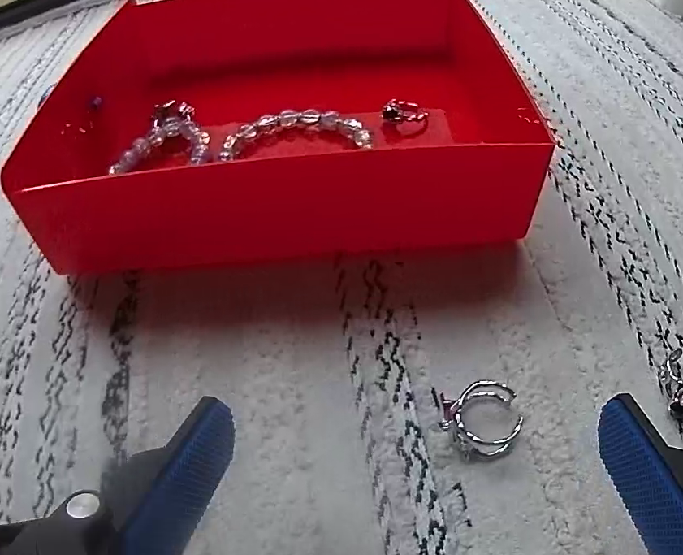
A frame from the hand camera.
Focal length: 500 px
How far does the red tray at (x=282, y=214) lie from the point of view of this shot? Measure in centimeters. 17.1 centimeters
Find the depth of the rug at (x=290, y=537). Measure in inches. 5.2 inches
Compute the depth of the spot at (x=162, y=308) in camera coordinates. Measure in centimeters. 18.6 centimeters
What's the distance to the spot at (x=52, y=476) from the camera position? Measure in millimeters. 144 millimeters
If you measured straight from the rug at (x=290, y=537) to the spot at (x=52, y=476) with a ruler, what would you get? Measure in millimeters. 88 millimeters
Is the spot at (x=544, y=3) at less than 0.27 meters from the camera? No
